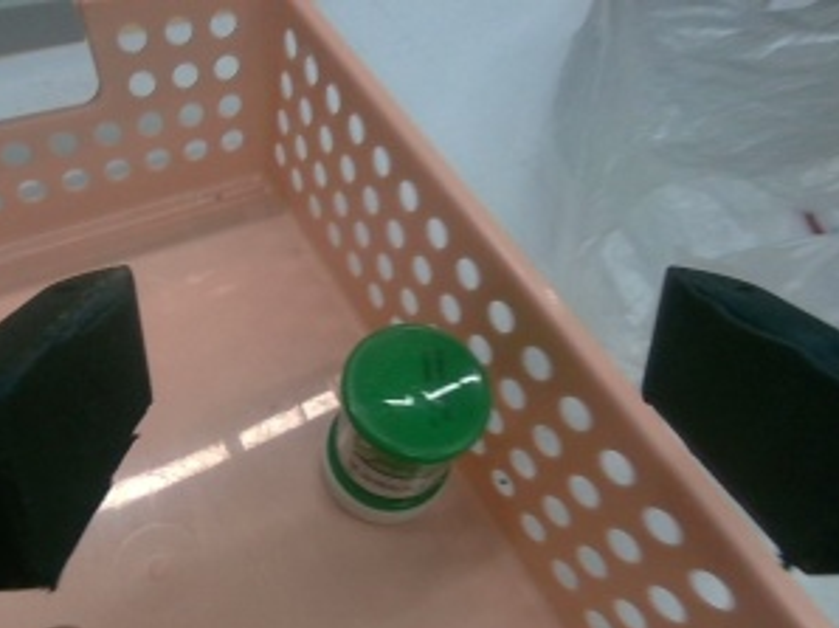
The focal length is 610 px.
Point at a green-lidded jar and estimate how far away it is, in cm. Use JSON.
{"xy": [409, 423], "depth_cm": 15.1}
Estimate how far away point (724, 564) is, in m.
0.12
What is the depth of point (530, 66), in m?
0.32
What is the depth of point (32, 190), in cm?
21.0
